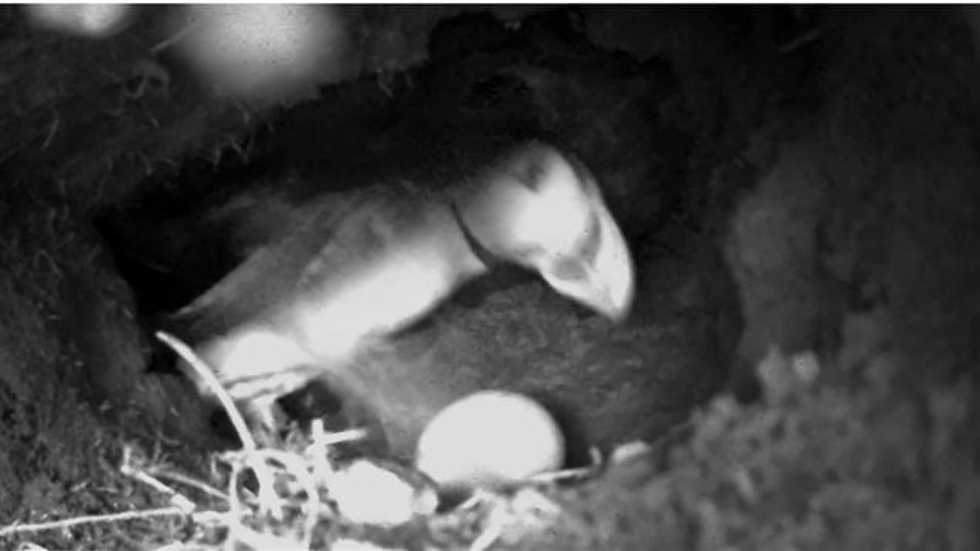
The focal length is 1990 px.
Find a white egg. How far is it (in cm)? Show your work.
Pixel: (490, 442)
Opposite edges: (415, 454), (560, 432)
Apparent size = sqrt((560 - 415)^2 + (454 - 432)^2) = 147 px
Actual size: about 6.1 cm
Depth = focal length * actual size / apparent size = 1990 * 6.1 / 147 = 82.6 cm
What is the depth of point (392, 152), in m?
0.90
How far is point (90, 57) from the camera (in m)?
0.81
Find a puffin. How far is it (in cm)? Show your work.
Pixel: (398, 269)
Opposite edges: (190, 343), (602, 199)
Apparent size = sqrt((602 - 190)^2 + (343 - 199)^2) = 436 px
Actual size: about 19.8 cm
Depth = focal length * actual size / apparent size = 1990 * 19.8 / 436 = 90.4 cm
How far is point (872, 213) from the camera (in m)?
0.66
